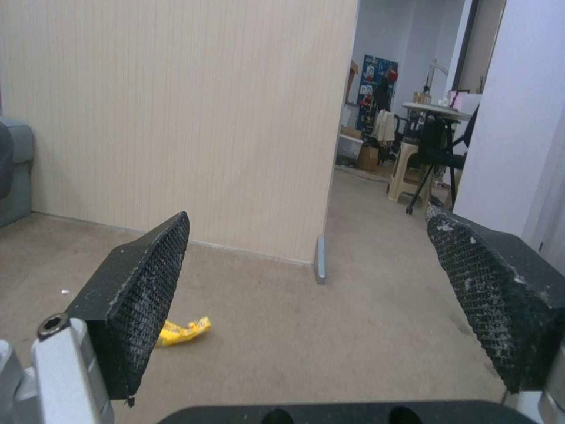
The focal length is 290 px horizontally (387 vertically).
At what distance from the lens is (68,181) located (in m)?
1.183

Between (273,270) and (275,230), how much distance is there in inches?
5.01

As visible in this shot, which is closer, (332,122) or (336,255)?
(332,122)

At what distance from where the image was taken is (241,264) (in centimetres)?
121.2

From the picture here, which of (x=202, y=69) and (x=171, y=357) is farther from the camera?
(x=202, y=69)

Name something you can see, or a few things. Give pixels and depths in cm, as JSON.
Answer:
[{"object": "yellow scrap", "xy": [182, 331], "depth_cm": 76.5}]

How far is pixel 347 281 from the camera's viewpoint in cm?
127.7

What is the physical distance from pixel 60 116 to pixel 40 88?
3.65 inches

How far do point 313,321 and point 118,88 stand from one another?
0.954m

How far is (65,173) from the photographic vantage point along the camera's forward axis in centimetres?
117.1

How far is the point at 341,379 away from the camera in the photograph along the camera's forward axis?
0.794m

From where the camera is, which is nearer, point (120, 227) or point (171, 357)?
point (171, 357)

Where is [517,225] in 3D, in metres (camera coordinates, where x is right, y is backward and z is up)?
(1.076, -1.300, -0.044)

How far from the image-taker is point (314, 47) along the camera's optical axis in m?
1.003

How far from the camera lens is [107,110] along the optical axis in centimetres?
108.3

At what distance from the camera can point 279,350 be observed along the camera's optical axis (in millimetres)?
836

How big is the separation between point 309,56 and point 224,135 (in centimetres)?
38.4

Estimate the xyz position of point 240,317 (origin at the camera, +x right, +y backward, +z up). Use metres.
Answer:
(-0.135, -0.921, -0.252)
